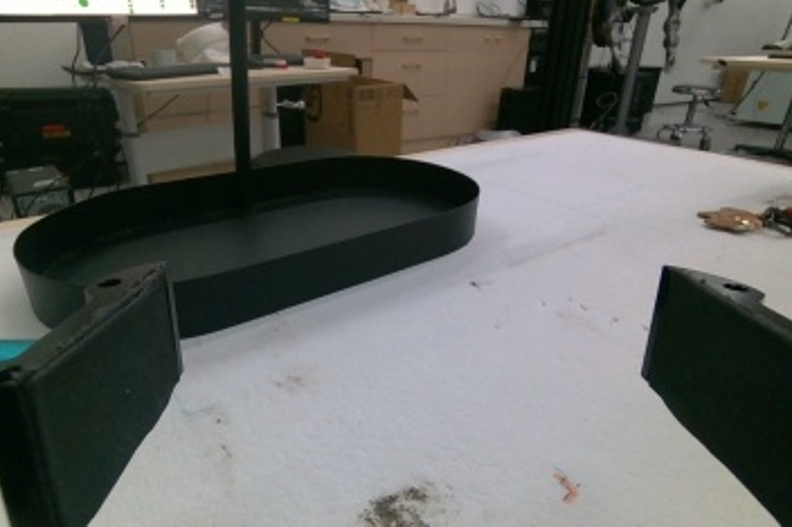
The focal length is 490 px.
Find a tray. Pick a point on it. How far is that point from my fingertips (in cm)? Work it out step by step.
Where the fingertips would meet: at (407, 284), depth ≈ 11.2 cm
Tray: at (268, 237), depth ≈ 33.7 cm
Ahead = object depth − fingertip depth = 33.7 − 11.2 = 22.5 cm
Right of the fingertips ≈ -7.4 cm
Down from the fingertips ≈ -1.9 cm
Straight-line distance = √(ahead² + right² + down²) = √(22.5² + (-7.4)² + (-1.9)²) = 23.8 cm
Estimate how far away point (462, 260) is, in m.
0.310
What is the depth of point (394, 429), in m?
0.178
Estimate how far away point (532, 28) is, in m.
3.522
